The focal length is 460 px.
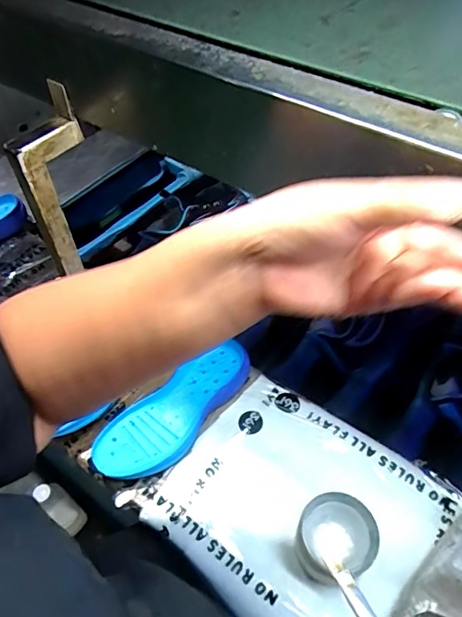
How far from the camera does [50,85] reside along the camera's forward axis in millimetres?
467

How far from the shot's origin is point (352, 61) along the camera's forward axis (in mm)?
365

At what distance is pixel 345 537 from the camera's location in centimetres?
51.7

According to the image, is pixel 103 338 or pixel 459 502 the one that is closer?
pixel 103 338

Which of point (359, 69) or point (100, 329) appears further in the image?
point (359, 69)

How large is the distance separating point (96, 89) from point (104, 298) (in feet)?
0.90

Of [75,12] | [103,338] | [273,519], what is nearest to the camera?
[103,338]

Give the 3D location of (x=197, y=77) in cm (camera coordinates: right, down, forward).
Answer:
(-2.6, -17.9, 35.7)

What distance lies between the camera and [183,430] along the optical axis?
1.974 feet

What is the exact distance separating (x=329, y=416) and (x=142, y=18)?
19.67 inches

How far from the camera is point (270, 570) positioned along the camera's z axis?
0.51 meters

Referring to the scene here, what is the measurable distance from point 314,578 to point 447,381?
0.32 m

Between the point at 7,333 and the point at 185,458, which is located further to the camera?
the point at 185,458

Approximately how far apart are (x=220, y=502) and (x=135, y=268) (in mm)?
373

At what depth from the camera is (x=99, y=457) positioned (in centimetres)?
56.8

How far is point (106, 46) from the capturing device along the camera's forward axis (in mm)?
424

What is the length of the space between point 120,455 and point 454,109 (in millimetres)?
507

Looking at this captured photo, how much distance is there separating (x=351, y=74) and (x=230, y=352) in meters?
0.40

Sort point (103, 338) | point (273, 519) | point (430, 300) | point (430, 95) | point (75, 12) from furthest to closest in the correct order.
point (273, 519)
point (75, 12)
point (430, 95)
point (103, 338)
point (430, 300)

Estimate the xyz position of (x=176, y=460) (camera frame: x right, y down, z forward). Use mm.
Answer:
(-69, 192, 582)

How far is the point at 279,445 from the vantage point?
60.0 centimetres

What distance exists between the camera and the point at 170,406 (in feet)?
2.03

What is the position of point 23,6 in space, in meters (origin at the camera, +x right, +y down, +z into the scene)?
(-0.197, -0.287, 0.437)
